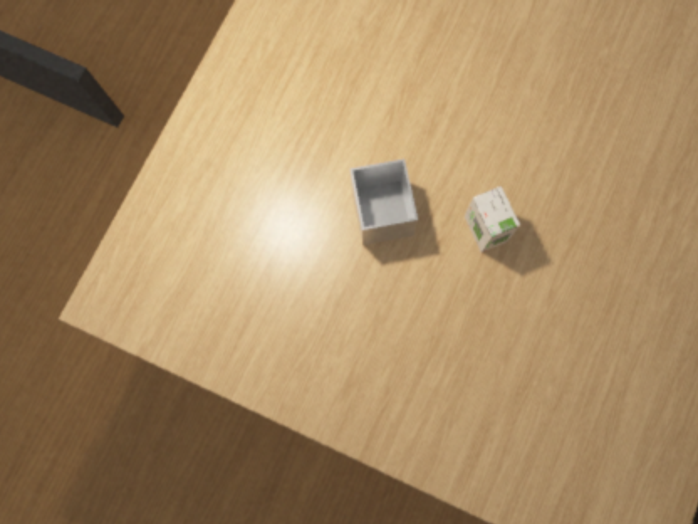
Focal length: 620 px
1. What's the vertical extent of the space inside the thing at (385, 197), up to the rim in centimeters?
8.5 centimetres.
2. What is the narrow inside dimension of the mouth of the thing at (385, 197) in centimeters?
8.3 centimetres.
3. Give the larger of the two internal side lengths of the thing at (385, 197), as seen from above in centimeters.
9.8 centimetres.
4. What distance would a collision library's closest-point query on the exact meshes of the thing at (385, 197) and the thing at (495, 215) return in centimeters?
9.3 centimetres.
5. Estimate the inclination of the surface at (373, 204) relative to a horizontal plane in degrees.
0°.
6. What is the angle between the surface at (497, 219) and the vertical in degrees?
90°.
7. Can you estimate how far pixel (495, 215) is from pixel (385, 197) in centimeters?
20.6 centimetres.
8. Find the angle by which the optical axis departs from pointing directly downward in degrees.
14°.
